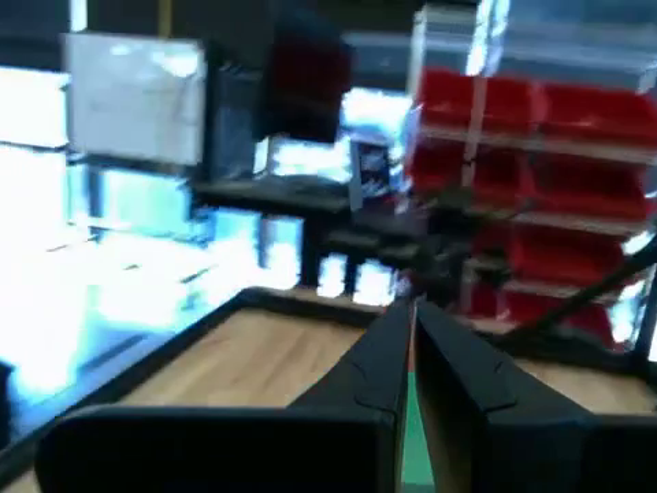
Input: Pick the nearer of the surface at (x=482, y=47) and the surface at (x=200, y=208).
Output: the surface at (x=200, y=208)
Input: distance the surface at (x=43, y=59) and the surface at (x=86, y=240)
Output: 1.41 m
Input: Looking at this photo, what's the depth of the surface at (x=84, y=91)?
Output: 3.43 m
